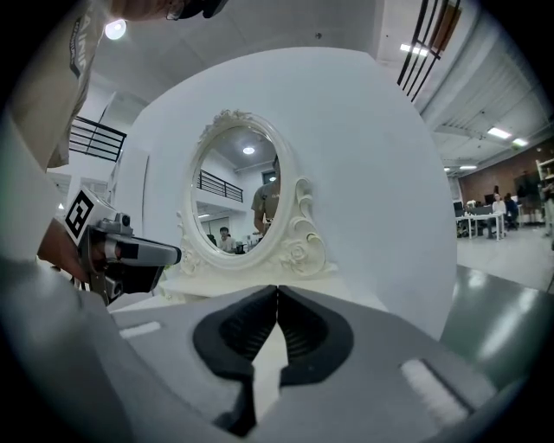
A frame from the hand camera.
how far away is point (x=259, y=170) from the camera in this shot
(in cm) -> Somewhere near 51.3 cm.
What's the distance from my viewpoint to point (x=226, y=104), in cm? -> Point (x=226, y=104) sits about 54.0 cm away.
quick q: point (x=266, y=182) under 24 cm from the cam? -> no
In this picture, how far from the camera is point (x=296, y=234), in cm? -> 41.6 cm.
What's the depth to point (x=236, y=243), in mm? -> That's 517 mm.
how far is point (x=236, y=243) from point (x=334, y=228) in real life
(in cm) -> ~37.6 cm
